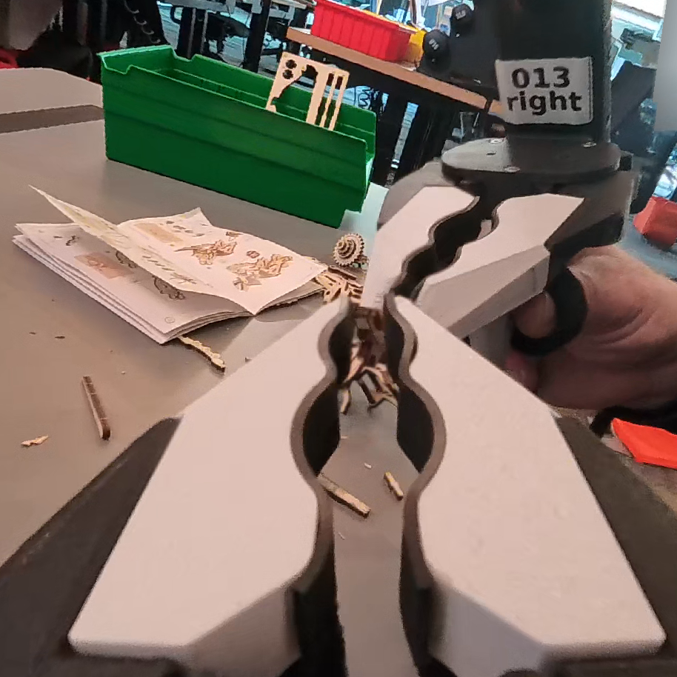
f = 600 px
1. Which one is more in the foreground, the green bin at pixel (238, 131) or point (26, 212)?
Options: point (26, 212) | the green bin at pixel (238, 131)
point (26, 212)
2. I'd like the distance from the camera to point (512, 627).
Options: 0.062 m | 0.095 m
0.062 m
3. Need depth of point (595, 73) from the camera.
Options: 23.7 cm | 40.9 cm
23.7 cm
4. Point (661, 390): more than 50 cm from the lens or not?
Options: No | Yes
No
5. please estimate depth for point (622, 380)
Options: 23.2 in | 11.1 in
11.1 in
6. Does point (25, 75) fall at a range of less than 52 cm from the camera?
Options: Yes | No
No
